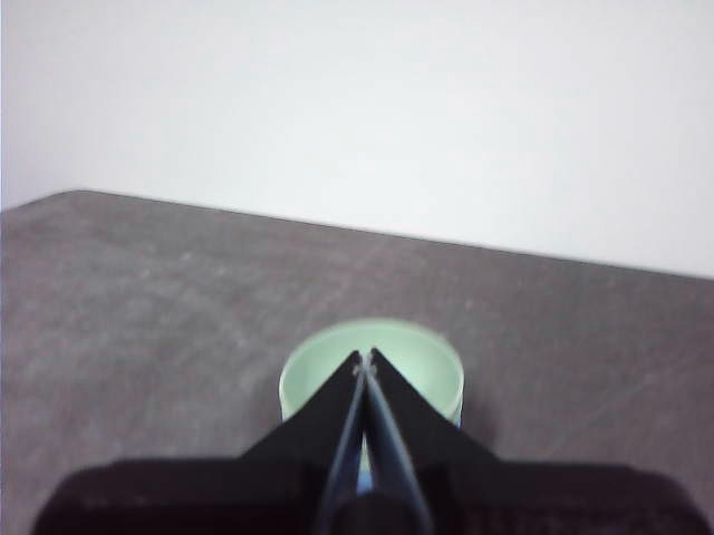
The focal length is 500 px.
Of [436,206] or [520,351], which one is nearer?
[520,351]

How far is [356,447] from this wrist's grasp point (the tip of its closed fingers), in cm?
2.7

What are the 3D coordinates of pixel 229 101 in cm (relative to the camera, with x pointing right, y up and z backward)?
(-22.4, 27.0, -82.9)

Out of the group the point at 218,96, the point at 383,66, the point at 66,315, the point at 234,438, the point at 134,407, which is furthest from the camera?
the point at 218,96

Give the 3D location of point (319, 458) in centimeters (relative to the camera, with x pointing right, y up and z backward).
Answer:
(-0.7, -3.0, -7.8)

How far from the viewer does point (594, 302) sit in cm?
63.6

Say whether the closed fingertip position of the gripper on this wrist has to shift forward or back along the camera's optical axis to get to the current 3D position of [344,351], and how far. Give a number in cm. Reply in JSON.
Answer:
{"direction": "forward", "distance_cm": 28.8}

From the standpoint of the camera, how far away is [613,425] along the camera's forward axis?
445 millimetres

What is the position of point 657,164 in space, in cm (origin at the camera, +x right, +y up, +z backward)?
(38.1, 13.3, -66.0)

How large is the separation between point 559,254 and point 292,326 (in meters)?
0.423

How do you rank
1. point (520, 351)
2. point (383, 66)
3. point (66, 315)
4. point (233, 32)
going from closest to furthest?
point (520, 351) → point (66, 315) → point (383, 66) → point (233, 32)

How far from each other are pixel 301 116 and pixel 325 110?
0.140 ft

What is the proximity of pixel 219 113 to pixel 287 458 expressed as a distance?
85.0cm

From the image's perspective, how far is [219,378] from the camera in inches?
19.63

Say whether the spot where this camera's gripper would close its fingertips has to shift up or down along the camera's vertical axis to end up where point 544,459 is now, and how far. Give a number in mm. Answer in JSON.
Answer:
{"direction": "down", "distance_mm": 132}

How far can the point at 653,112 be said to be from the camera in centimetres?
63.5

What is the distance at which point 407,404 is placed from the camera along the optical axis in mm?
99

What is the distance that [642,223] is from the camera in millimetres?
699

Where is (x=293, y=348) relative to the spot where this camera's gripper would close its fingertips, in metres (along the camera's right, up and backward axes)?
(-0.078, -0.064, -0.411)

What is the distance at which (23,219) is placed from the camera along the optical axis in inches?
34.38

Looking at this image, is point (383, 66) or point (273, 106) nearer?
point (383, 66)

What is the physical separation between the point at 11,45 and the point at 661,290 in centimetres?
114.8

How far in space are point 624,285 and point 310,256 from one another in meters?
0.437

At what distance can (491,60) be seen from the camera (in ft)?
2.202

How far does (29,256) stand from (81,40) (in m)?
0.395

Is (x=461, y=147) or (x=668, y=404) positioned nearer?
(x=668, y=404)

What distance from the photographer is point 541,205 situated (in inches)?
28.90
